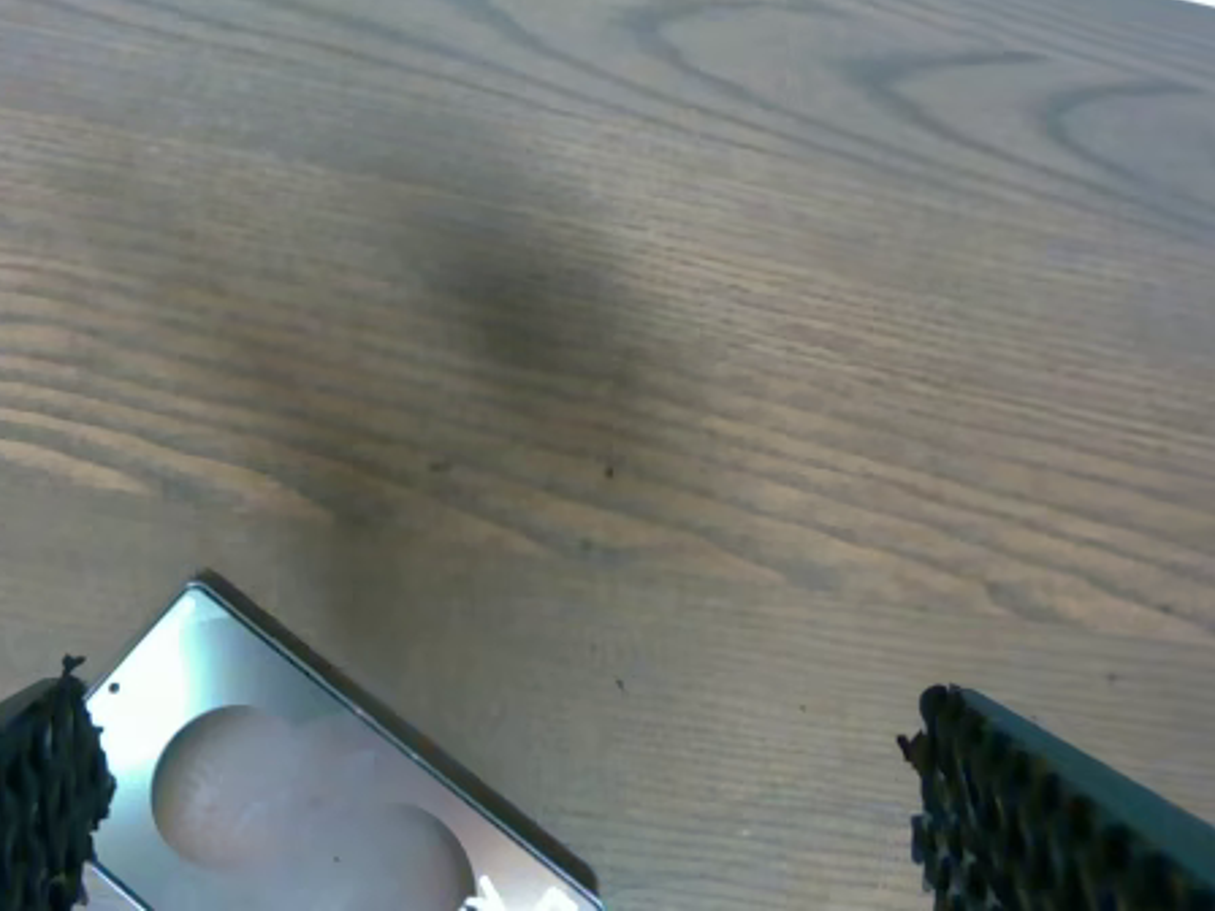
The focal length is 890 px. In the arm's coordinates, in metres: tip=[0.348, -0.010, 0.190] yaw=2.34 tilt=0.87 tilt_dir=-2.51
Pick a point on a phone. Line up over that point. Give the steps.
Phone: at (294, 806)
Spot straight below the gripper: (426, 776)
Gap right in the image ≈ -0.038 m
Gap up in the image ≈ -0.009 m
Image right, in the arm's axes = (cos(yaw), sin(yaw)) = (cos(2.34), sin(2.34)) = (-0.696, 0.718)
Image up, in the arm's axes = (-sin(yaw), cos(yaw)) = (-0.718, -0.696)
Move = gap right × image right + gap up × image up = -0.038 × (-0.696, 0.718) + (-0.009) × (-0.718, -0.696) = (0.033, -0.021) m
New position = tip + move = (0.348, -0.010) + (0.033, -0.021) = (0.381, -0.031) m
Length of the move = √(0.033² + (-0.021)²) = 0.039 m
Lined up to begin with (within 0.02 m)? 0.039 ≥ 0.02, so no
